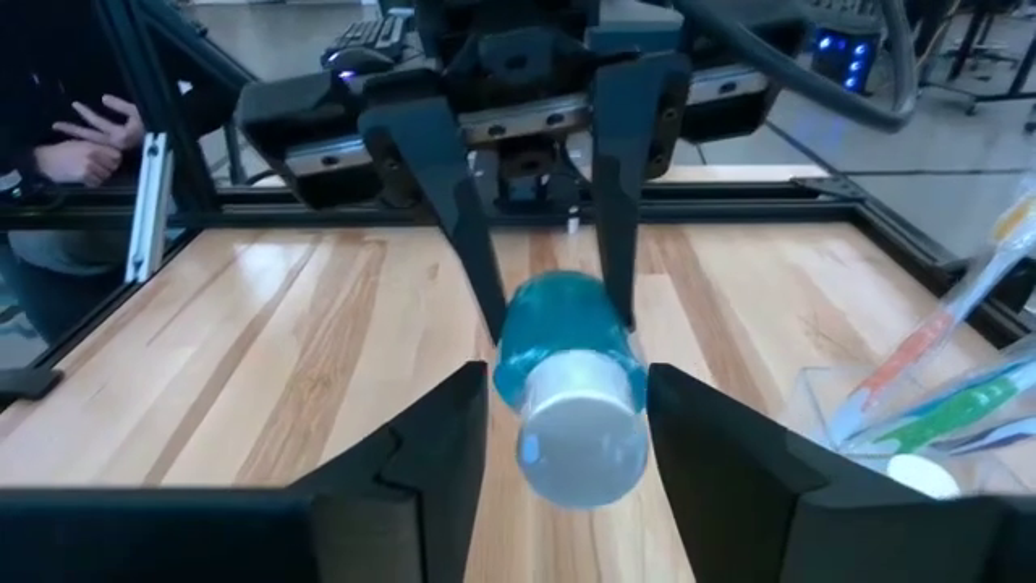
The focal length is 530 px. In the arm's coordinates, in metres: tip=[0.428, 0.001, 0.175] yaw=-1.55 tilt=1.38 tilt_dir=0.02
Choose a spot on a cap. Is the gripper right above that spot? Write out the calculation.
Cap: at (578, 429)
Where the gripper would land: (569, 382)
Error right in the image ≈ 0.000 m
Error up in the image ≈ -0.022 m
Image right, in the arm's axes = (cos(yaw), sin(yaw)) = (cos(-1.55), sin(-1.55)) = (0.021, -1.000)
Image up, in the arm's axes = (-sin(yaw), cos(yaw)) = (1.000, 0.021)
Move = error right × image right + error up × image up = 0.000 × (0.021, -1.000) + (-0.022) × (1.000, 0.021) = (-0.022, 0.000) m
Goal = tip + move = (0.428, 0.001) + (-0.022, 0.000) = (0.406, 0.001) m
Distance to move = √((-0.022)² + 0.000²) = 0.022 m
Lined up (within 0.02 m)? 0.022 ≥ 0.02, so no
